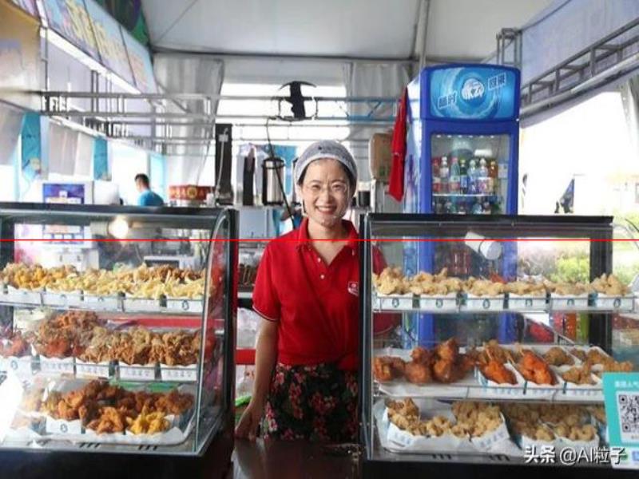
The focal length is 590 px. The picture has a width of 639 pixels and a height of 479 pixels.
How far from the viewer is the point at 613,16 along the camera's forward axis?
511 centimetres

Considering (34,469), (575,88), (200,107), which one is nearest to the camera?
(34,469)

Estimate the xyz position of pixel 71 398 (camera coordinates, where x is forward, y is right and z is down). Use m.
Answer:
(1.53, -0.64, 0.41)

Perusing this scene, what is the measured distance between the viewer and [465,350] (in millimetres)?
1630

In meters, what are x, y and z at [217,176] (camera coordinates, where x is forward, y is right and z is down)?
(5.30, -0.91, -0.57)

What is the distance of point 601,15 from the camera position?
532 cm

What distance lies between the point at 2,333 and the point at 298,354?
35.6 inches

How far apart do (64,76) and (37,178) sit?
1.72m

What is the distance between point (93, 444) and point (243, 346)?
2208 millimetres

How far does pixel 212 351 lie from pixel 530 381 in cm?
85

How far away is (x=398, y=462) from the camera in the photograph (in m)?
1.39

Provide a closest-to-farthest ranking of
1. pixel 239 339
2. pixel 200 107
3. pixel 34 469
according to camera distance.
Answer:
pixel 34 469, pixel 239 339, pixel 200 107

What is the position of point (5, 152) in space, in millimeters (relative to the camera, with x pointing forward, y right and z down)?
(5863, -3098, -864)

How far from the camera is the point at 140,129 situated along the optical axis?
428 inches

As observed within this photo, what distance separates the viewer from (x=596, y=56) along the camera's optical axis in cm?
521

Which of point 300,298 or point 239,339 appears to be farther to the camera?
point 239,339

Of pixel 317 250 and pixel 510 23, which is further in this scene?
pixel 510 23

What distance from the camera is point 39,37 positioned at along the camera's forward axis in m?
6.39

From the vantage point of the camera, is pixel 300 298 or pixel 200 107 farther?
pixel 200 107

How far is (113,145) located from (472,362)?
913 centimetres

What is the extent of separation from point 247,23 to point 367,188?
3990mm

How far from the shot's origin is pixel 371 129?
1048 cm

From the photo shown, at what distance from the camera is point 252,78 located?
437 inches
